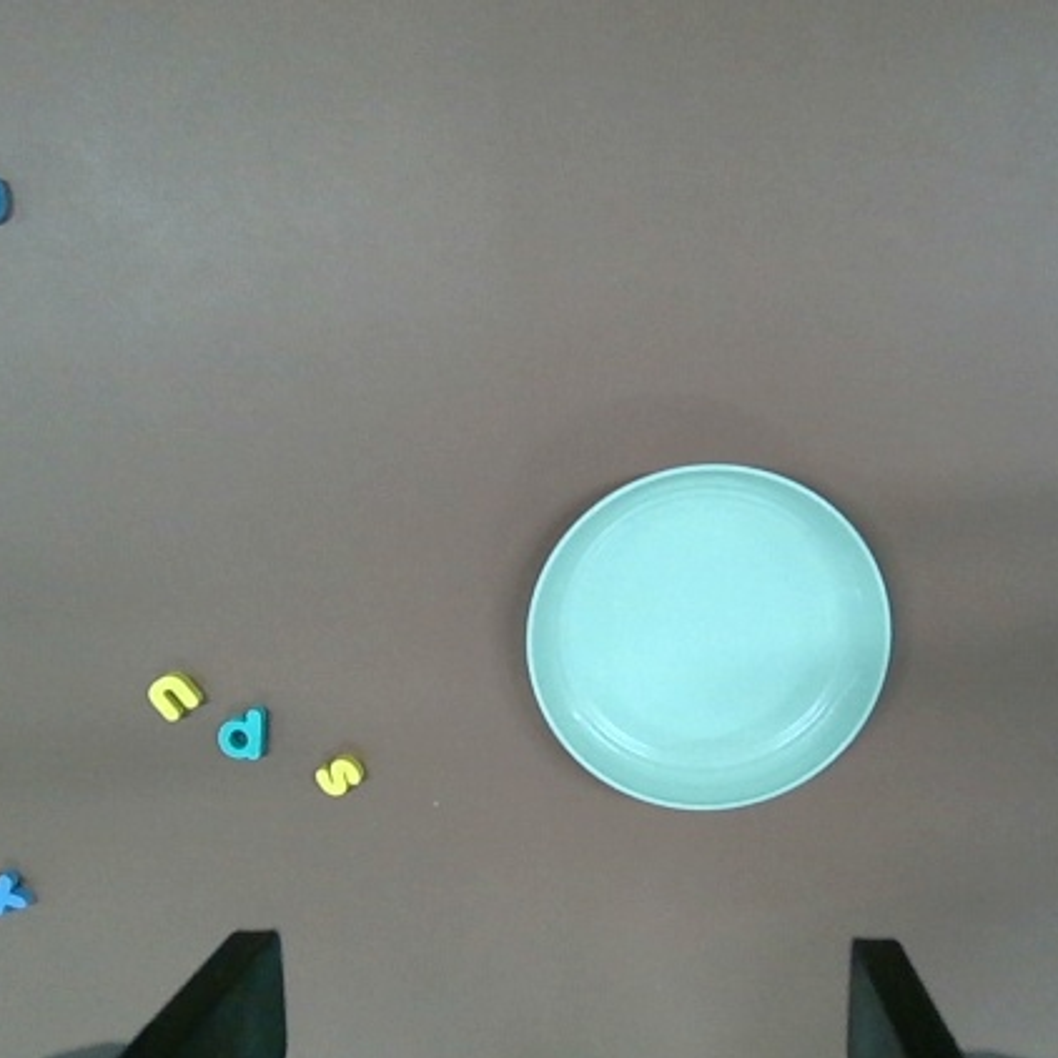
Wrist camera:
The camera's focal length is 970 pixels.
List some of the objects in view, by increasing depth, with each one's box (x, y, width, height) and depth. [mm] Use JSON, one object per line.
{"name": "turquoise plate", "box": [526, 464, 367, 346], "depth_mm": 551}
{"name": "yellow letter", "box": [148, 672, 55, 50], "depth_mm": 552}
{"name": "blue letter", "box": [218, 707, 50, 55], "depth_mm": 564}
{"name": "yellow letter", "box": [316, 755, 50, 42], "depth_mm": 570}

